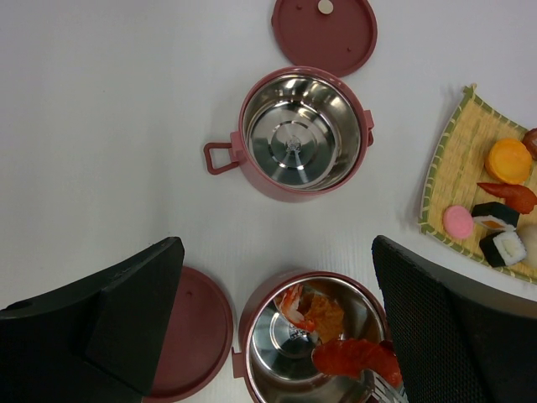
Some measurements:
Can you tell me the distance from the gripper's fingers to the shrimp located at <288, 306> (cm)?
22.8 cm.
Looking at this frame, should the TCP go left to align with the orange round?
No.
Along the approach direction, how far must the gripper still advance to reach the orange round (cm)?
24.0 cm.
